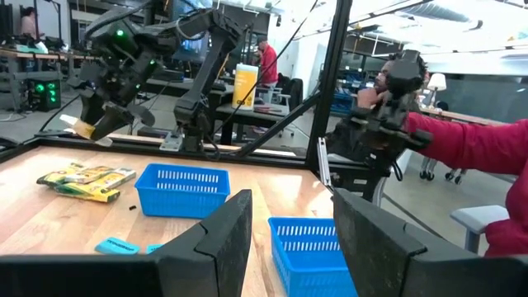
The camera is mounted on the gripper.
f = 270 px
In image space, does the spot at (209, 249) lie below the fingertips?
yes
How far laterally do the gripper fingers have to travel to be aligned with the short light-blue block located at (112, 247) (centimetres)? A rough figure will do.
21 centimetres left
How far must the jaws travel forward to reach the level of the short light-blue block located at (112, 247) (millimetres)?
184 millimetres
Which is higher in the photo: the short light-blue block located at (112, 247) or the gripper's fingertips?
the gripper's fingertips
